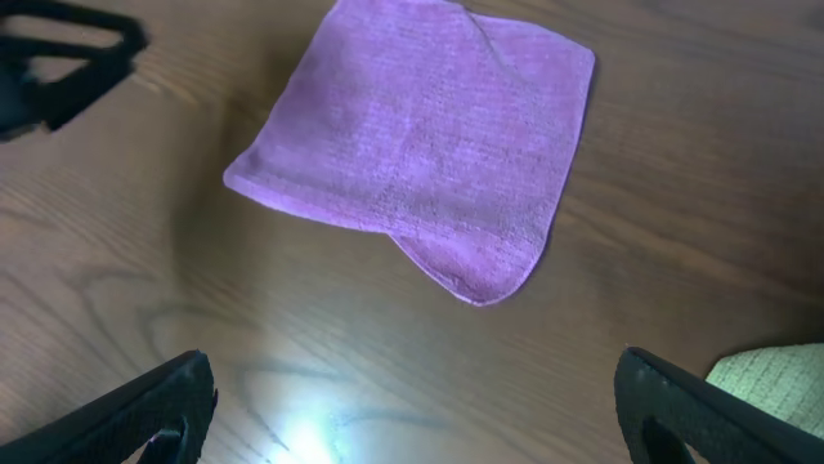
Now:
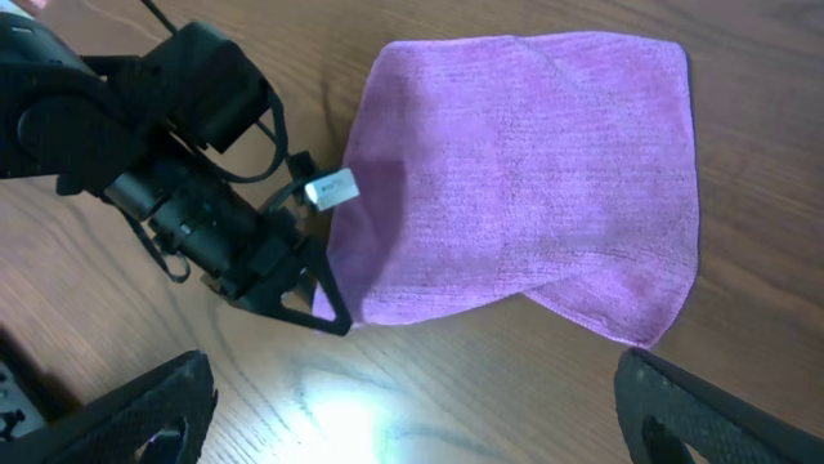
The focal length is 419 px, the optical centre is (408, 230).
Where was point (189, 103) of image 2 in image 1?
moved
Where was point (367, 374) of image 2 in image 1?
[310, 368]
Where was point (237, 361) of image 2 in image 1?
hidden
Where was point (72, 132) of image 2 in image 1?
moved
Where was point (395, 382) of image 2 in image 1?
[339, 371]
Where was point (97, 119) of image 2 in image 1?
moved
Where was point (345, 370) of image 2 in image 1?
[288, 367]
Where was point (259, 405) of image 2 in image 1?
hidden
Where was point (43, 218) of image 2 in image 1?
out of view
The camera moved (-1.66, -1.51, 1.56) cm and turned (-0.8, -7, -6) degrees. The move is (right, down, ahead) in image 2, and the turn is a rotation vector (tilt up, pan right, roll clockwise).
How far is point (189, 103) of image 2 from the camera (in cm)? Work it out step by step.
Match in image 1: it moved, so can't triangulate
Depth ≈ 25.1 cm
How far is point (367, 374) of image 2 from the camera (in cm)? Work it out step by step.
Match in image 1: (310, 368)
Lens distortion: small
With the camera's turn undone = (310, 368) rotated by (0.8, 7, 6) degrees = (350, 350)
Disparity in y = 350 - 374 = -24 px
Pixels from centre = 350 - 230 = 120 px
Depth = (focal length × move down - pixels from centre × move ahead) / disparity = (419 × (-1.51) - 120 × 1.56) / (-24) = (-632.69 - 187.2) / (-24) = -819.89 / (-24) = 34.2 cm
